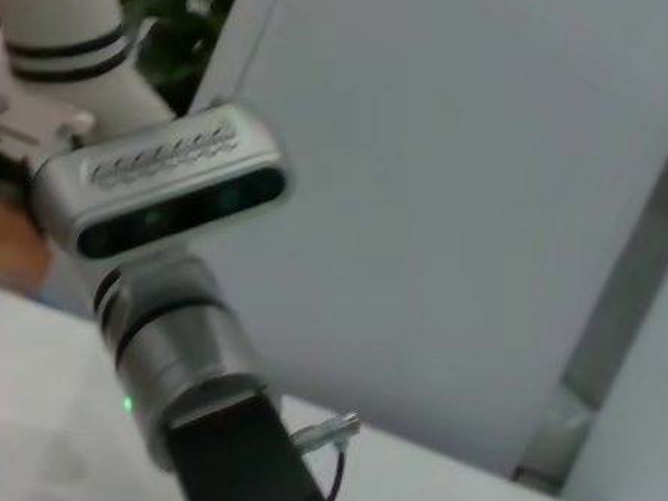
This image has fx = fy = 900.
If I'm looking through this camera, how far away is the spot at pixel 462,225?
That's 78.1 cm.

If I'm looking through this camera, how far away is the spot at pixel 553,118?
That's 77.2 cm.

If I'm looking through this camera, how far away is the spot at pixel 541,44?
That's 75.1 cm.

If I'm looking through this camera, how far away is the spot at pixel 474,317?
That's 80.6 cm.

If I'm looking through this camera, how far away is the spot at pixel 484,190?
That's 77.7 cm.

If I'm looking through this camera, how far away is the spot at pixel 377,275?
That's 77.8 cm.

